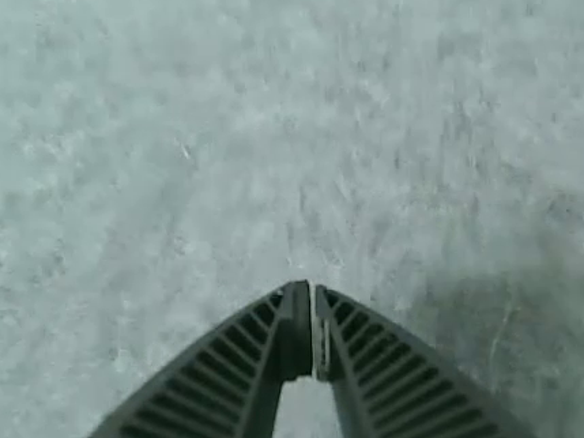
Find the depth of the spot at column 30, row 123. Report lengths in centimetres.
Roughly 30.3 centimetres from the viewpoint.

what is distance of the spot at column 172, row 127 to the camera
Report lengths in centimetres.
29.0 centimetres.

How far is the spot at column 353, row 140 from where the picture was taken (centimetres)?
Close to 27.1 centimetres.

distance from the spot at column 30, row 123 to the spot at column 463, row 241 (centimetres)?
Around 20.9 centimetres.

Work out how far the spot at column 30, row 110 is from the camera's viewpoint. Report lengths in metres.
Close to 0.307 metres.

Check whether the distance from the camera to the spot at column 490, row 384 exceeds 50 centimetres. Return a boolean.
false

